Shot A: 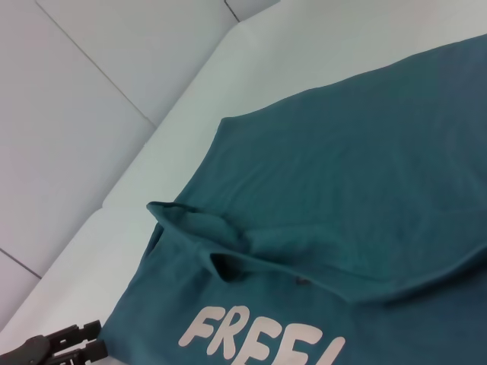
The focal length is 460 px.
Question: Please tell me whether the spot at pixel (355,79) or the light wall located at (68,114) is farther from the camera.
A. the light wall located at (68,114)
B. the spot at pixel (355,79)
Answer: A

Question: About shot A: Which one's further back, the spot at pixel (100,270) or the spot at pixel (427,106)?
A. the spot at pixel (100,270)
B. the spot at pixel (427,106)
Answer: A

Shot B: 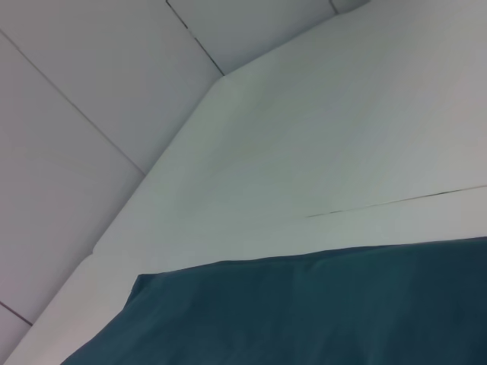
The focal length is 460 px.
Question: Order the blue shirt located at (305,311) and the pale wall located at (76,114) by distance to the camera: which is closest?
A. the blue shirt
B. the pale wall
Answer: A

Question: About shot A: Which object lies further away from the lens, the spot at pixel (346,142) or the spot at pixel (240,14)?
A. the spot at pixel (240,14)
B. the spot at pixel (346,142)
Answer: A

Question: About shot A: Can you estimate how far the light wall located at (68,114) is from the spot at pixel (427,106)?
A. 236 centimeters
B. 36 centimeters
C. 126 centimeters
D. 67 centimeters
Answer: D

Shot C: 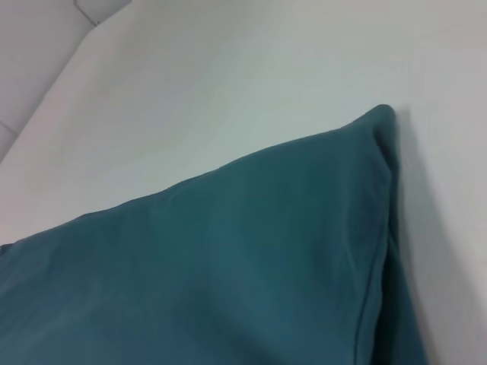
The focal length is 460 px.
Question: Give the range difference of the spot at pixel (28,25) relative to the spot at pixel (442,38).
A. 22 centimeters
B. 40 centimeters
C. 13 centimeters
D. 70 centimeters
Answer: D

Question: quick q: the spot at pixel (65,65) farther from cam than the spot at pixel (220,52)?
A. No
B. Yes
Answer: B

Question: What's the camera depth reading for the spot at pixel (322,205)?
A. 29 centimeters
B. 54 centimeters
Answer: A

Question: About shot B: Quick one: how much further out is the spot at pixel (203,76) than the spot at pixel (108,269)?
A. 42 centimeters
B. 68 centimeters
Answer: A

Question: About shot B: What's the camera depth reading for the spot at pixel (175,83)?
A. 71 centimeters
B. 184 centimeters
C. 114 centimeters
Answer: C

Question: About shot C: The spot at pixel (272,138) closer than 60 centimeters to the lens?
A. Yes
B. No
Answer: A

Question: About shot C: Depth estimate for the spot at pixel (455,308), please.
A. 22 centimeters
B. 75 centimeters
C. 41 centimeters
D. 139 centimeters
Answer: A

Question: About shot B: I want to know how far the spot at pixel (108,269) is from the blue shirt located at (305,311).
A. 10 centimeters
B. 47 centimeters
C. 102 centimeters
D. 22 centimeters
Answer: B

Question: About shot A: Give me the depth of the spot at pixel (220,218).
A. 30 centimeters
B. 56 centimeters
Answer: B

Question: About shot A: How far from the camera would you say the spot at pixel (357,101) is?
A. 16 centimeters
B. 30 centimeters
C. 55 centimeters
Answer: C

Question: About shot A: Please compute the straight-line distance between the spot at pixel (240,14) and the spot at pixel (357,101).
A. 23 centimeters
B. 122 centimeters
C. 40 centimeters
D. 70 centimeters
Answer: D

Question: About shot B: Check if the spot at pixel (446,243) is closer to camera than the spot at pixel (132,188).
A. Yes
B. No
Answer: A

